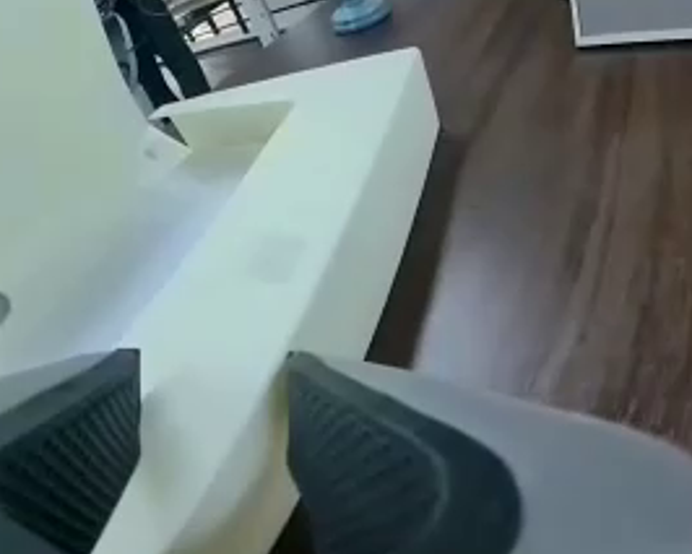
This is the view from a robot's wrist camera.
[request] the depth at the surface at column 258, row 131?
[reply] approx. 22.1 cm
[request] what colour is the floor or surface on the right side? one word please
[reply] brown
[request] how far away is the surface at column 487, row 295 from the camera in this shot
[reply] approx. 17.2 cm
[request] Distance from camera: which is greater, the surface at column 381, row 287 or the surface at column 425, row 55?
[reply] the surface at column 425, row 55
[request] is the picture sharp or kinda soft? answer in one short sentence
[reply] it's a bit soft and blurry, without much fine detail.
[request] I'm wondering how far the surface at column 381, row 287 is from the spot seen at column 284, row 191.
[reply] approx. 5.6 cm
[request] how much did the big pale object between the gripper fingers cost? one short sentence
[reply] i can't tell its price from the photo.
